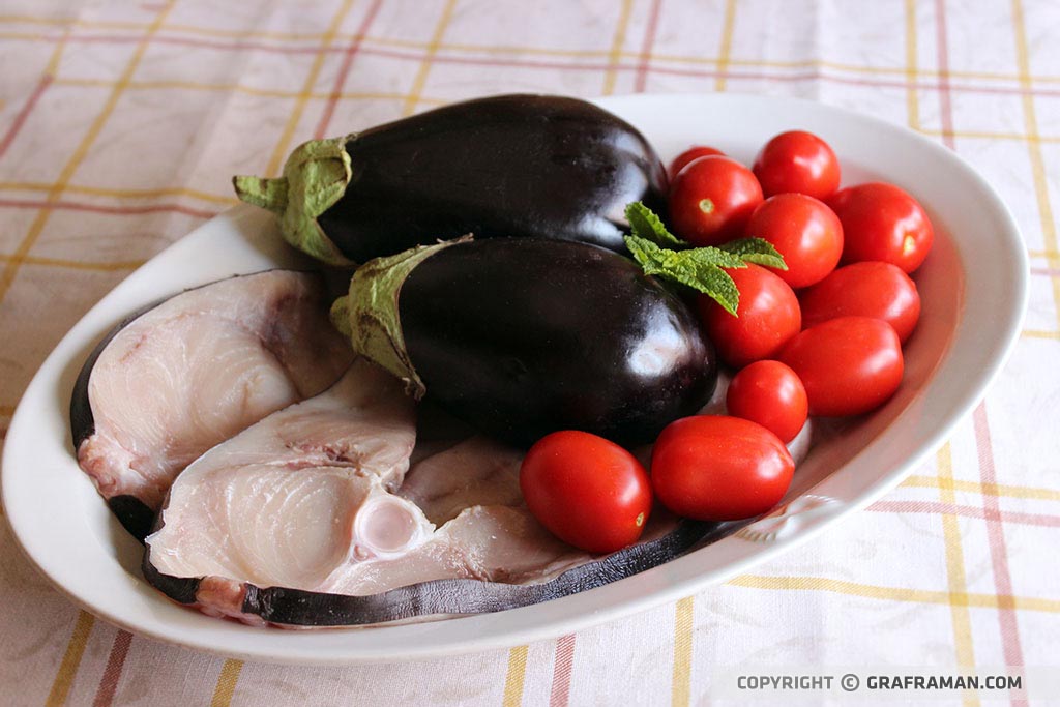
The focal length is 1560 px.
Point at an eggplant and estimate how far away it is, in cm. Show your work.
Location: (466, 180)
Edge pixels: (243, 200), (659, 161)
Size in the image = √((659 - 243)² + (200 - 161)²) = 418 px
Real size ≈ 16.1 cm
Depth = focal length × real size / size in the image = 1560 × 16.1 / 418 = 60.1 cm
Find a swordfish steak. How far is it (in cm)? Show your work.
Location: (367, 534)
Edge pixels: (160, 513), (707, 534)
Size in the image = √((707 - 160)² + (534 - 513)²) = 547 px
Real size ≈ 18.1 cm
Depth = focal length × real size / size in the image = 1560 × 18.1 / 547 = 51.6 cm
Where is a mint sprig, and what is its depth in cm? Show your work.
Location: (693, 259)
Edge pixels: (626, 237), (786, 269)
Size in the image = √((786 - 626)² + (269 - 237)²) = 163 px
Real size ≈ 5.9 cm
Depth = focal length × real size / size in the image = 1560 × 5.9 / 163 = 56.5 cm
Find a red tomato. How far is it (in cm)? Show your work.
Location: (719, 468)
Edge pixels: (652, 465), (793, 472)
Size in the image = √((793 - 652)² + (472 - 465)²) = 141 px
Real size ≈ 4.8 cm
Depth = focal length × real size / size in the image = 1560 × 4.8 / 141 = 53.1 cm
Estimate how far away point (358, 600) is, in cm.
48.2
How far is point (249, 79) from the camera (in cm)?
83.4
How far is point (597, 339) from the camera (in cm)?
53.7
